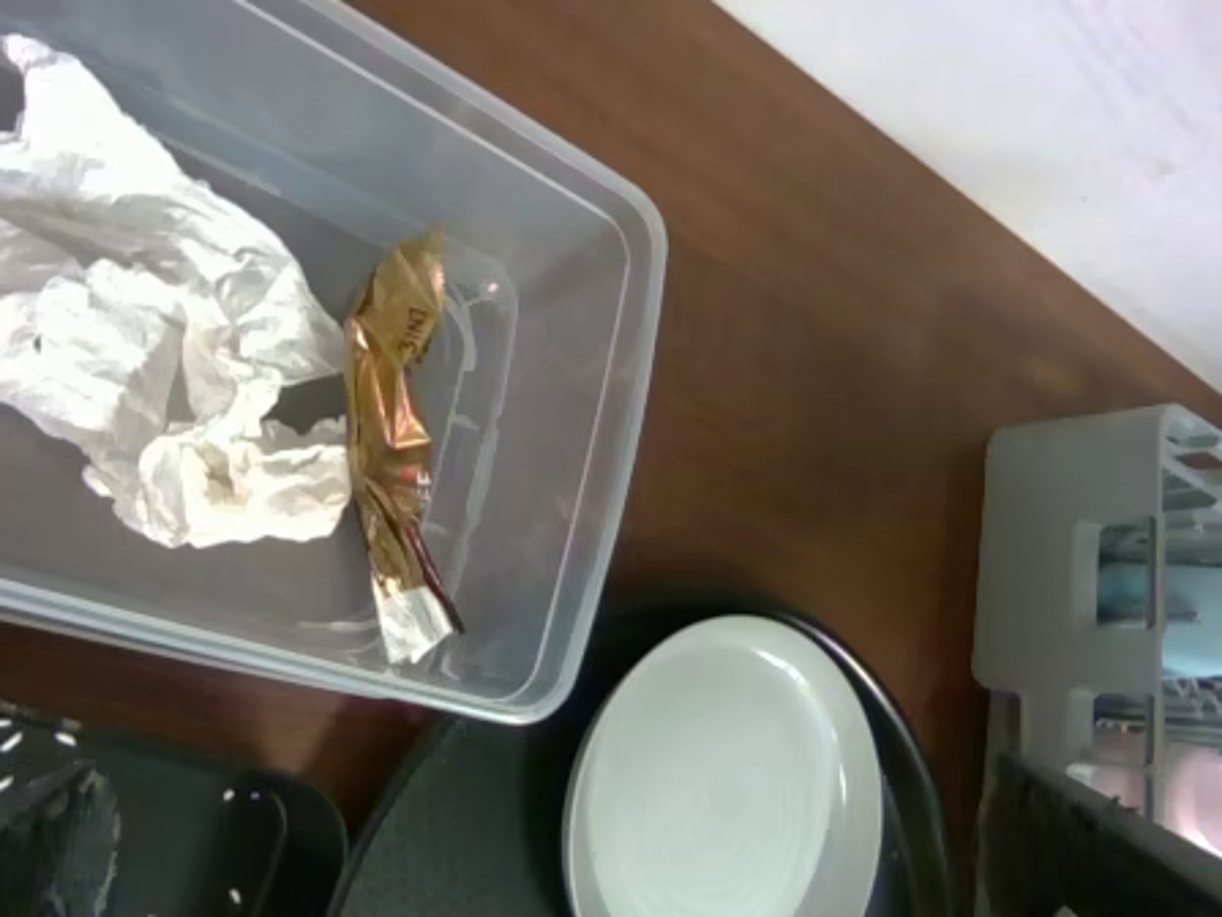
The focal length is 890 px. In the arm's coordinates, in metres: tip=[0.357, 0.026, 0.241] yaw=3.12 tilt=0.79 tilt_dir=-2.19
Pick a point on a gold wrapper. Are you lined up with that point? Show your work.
Gold wrapper: at (394, 323)
Where the gripper would land if it went straight down: (191, 691)
Gap right in the image: about 0.055 m
Gap up in the image: about 0.135 m
Image right, in the arm's axes = (cos(yaw), sin(yaw)) = (cos(3.12), sin(3.12)) = (-1.000, 0.022)
Image up, in the arm's axes = (-sin(yaw), cos(yaw)) = (-0.022, -1.000)
Move = gap right * image right + gap up * image up = 0.055 * (-1.000, 0.022) + 0.135 * (-0.022, -1.000) = (-0.058, -0.134) m
New position = tip + move = (0.357, 0.026) + (-0.058, -0.134) = (0.299, -0.108) m
Length of the move = sqrt((-0.058)^2 + (-0.134)^2) = 0.146 m
Lined up (within 0.02 m)? 0.146 >= 0.02, so no
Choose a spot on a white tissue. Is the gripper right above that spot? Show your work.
White tissue: at (83, 285)
Where the gripper would land if it went straight down: (191, 691)
Gap right in the image: about -0.048 m
Gap up in the image: about 0.122 m
Image right, in the arm's axes = (cos(yaw), sin(yaw)) = (cos(3.12), sin(3.12)) = (-1.000, 0.022)
Image up, in the arm's axes = (-sin(yaw), cos(yaw)) = (-0.022, -1.000)
Move = gap right * image right + gap up * image up = -0.048 * (-1.000, 0.022) + 0.122 * (-0.022, -1.000) = (0.045, -0.123) m
New position = tip + move = (0.357, 0.026) + (0.045, -0.123) = (0.402, -0.097) m
Length of the move = sqrt(0.045^2 + (-0.123)^2) = 0.131 m
Lined up (within 0.02 m)? 0.131 >= 0.02, so no
